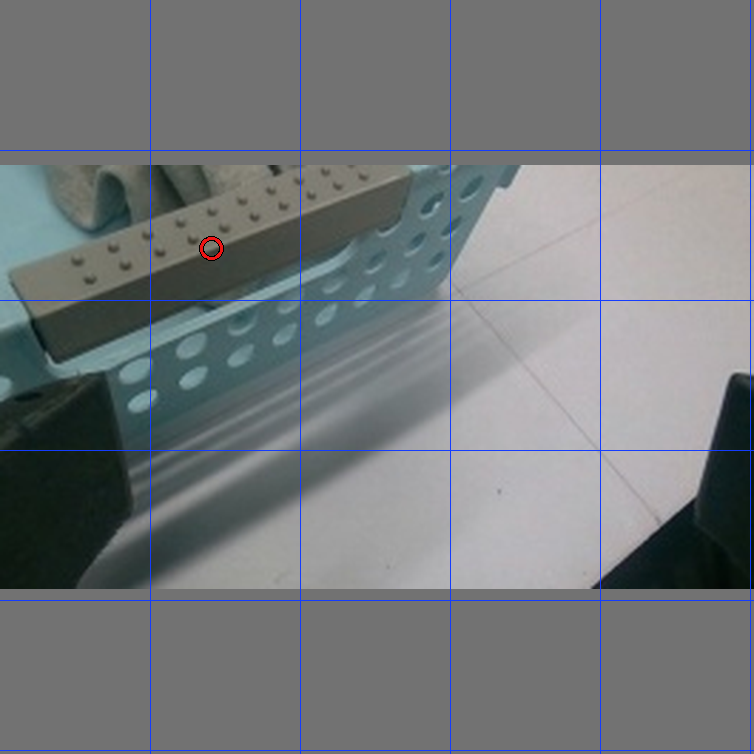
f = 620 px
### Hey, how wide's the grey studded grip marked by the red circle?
Somewhere near 16 millimetres.

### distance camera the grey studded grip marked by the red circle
About 108 millimetres.

